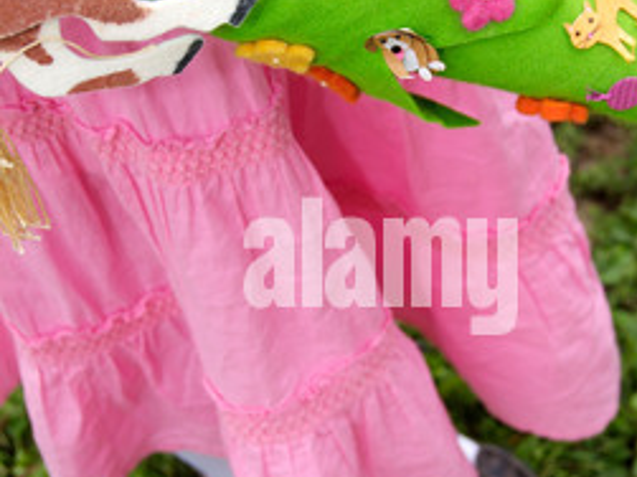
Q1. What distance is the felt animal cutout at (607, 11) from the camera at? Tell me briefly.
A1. 93.8 centimetres.

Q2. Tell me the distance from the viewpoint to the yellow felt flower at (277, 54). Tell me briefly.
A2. The camera is 89.9 centimetres from the yellow felt flower at (277, 54).

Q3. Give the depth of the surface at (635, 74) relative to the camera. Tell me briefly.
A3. About 95.6 centimetres.

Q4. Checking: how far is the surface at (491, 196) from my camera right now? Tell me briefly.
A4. Roughly 112.3 centimetres from the viewpoint.

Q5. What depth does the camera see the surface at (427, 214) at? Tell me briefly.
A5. Around 114.6 centimetres.

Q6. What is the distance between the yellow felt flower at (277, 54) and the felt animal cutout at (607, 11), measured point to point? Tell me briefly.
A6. My estimate is 17.4 centimetres.

